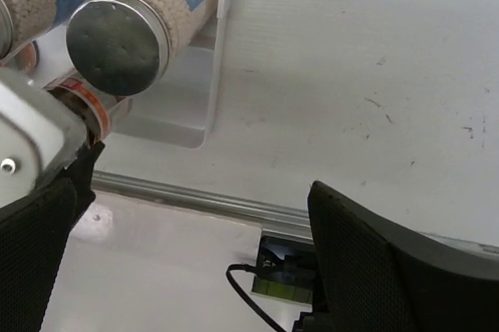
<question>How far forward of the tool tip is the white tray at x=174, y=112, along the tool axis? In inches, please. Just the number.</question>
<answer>7.9</answer>
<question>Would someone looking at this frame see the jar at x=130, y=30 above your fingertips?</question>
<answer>yep</answer>
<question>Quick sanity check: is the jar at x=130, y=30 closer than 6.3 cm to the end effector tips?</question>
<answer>nope</answer>
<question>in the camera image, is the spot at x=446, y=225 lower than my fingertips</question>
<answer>yep</answer>
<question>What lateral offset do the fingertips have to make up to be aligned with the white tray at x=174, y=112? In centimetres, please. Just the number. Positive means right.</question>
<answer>-2.9</answer>
